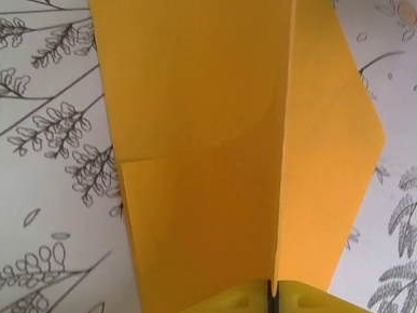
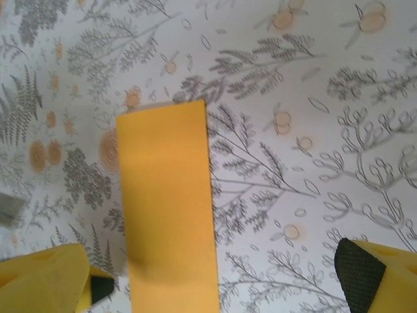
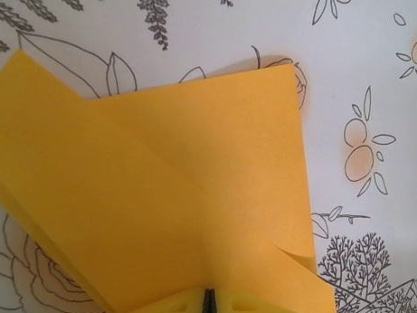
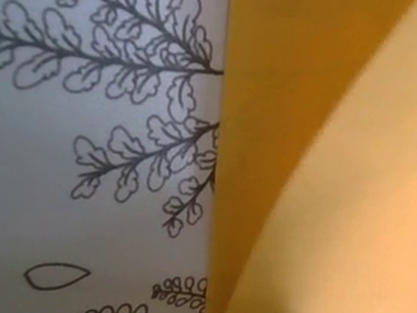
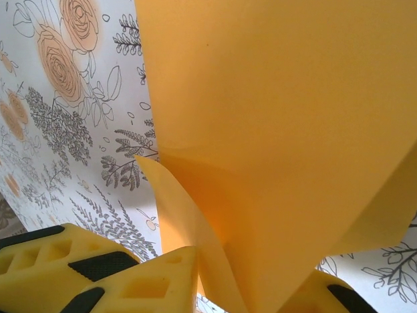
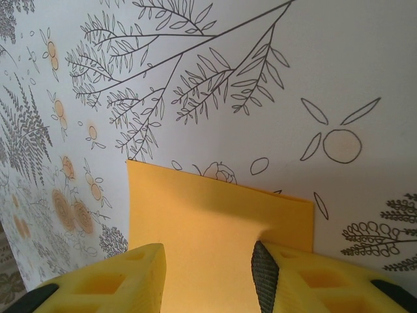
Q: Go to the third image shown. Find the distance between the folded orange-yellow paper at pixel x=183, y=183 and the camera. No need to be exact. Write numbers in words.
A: eighty-four millimetres
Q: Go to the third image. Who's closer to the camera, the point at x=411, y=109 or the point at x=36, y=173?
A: the point at x=36, y=173
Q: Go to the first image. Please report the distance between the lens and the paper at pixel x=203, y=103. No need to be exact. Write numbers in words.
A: one hundred twenty-five millimetres
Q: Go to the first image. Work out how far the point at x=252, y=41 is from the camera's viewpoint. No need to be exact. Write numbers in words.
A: one hundred thirty-two millimetres
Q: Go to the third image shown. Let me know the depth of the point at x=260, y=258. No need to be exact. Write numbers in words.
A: ninety-six millimetres
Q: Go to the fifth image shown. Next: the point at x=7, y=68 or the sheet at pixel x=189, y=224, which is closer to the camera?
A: the sheet at pixel x=189, y=224
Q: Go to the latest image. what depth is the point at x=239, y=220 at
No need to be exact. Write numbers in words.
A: ninety-three millimetres
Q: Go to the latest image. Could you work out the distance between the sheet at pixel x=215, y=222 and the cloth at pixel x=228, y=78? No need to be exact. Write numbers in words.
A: fifty-six millimetres
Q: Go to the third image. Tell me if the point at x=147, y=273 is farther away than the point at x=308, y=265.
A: no
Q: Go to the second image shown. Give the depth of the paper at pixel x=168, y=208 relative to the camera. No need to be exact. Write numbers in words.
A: two hundred six millimetres
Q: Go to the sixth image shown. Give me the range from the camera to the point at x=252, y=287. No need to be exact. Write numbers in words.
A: ninety-nine millimetres
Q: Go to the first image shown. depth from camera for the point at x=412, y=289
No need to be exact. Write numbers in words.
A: one hundred twenty-eight millimetres
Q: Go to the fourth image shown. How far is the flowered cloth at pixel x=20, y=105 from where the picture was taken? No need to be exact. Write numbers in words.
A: sixty-one millimetres
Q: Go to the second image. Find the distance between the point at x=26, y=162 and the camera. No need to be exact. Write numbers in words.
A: three hundred thirty-four millimetres
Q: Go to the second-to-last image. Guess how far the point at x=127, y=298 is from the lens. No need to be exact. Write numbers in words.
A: fifty-eight millimetres
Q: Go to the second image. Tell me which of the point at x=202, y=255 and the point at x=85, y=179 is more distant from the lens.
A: the point at x=85, y=179
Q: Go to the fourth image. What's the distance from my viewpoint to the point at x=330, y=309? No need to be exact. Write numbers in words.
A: ninety-three millimetres
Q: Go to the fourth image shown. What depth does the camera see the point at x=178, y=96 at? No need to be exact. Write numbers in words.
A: sixty-nine millimetres
